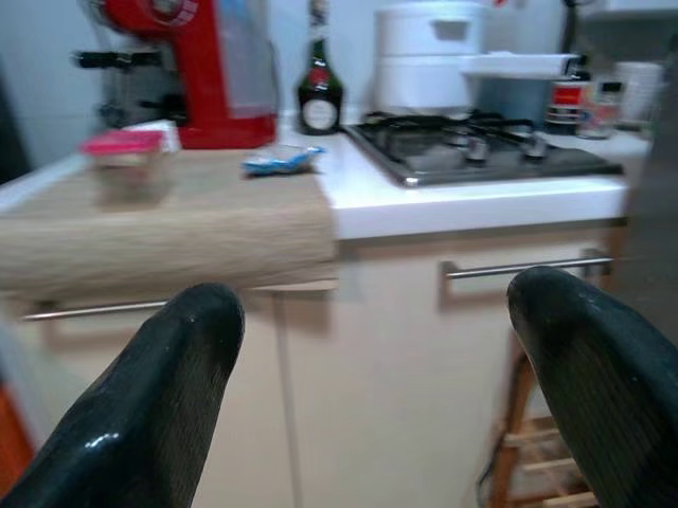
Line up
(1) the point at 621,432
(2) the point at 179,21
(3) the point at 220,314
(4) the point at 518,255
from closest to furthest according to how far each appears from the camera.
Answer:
(1) the point at 621,432 < (3) the point at 220,314 < (4) the point at 518,255 < (2) the point at 179,21

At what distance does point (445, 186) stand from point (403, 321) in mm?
166

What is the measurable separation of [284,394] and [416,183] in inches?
11.97

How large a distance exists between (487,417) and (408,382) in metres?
0.153

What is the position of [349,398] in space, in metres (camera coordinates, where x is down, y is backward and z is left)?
(0.184, -0.559, -0.009)

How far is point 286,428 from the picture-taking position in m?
0.566

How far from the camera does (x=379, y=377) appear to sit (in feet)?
1.811

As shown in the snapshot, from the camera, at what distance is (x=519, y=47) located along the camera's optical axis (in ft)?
2.701

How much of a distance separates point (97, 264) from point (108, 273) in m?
0.013

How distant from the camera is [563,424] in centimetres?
8.2

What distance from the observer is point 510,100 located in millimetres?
852

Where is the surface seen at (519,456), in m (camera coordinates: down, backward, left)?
(0.288, -0.617, -0.254)

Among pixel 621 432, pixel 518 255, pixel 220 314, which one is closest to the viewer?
pixel 621 432

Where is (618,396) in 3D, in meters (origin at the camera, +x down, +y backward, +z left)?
(0.022, -0.066, -0.042)

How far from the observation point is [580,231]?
1.659 feet

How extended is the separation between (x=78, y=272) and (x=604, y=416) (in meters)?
0.456

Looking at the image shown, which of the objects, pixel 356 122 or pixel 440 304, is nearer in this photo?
pixel 440 304

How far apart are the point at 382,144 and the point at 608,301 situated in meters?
0.646

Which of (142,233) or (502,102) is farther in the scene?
(502,102)

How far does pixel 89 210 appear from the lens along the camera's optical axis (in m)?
0.428

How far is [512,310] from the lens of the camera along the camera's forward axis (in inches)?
4.04

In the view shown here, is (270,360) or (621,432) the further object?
(270,360)

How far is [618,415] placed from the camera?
0.066m
